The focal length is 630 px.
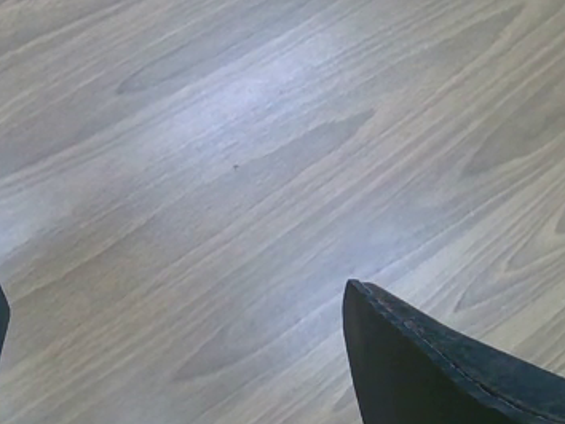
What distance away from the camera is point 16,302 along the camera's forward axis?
0.30m

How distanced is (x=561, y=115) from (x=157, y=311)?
0.29 m

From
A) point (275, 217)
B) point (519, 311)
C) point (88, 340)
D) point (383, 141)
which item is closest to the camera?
point (88, 340)

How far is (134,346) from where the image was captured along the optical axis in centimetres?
32.1

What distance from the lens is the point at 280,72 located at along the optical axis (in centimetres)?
36.3

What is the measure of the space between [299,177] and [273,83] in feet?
0.18

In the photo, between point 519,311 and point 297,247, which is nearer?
point 297,247

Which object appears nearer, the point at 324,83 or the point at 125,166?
the point at 125,166

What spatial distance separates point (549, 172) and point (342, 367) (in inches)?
7.44

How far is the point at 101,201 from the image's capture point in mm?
320

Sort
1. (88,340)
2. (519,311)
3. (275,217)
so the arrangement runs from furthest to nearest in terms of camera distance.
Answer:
(519,311)
(275,217)
(88,340)

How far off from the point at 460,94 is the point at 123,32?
0.690 feet

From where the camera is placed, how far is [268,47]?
14.22 inches

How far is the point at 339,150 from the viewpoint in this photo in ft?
1.22

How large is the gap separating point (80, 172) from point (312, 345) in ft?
0.53

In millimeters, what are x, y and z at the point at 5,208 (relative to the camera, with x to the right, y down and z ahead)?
(-140, -2, 302)

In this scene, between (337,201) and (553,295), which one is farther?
(553,295)

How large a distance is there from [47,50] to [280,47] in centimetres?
13.1

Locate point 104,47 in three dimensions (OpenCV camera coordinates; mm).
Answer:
(-95, -88, 326)

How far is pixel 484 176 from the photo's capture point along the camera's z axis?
40.9 cm

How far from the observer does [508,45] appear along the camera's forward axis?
422 millimetres

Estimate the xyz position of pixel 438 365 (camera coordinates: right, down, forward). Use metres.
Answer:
(0.023, 0.023, 0.097)

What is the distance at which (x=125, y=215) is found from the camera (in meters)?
0.32
